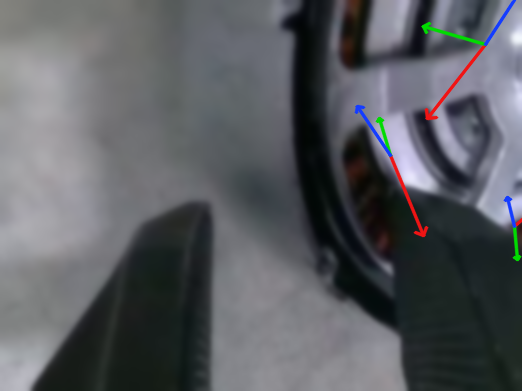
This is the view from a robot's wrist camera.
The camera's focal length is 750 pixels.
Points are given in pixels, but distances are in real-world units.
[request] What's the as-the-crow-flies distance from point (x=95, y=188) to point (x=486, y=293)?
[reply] 5.6 centimeters
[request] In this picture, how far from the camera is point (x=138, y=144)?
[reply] 10.4 centimeters
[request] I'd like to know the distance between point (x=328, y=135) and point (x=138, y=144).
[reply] 2.7 centimeters
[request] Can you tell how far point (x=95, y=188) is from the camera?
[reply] 10.3 centimeters
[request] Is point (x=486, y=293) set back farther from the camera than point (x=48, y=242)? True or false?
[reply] False
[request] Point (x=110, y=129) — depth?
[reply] 10.2 centimeters
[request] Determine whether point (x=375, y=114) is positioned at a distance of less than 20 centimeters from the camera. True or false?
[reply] True
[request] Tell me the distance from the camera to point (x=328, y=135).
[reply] 9.6 centimeters
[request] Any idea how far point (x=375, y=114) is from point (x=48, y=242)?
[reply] 4.7 centimeters
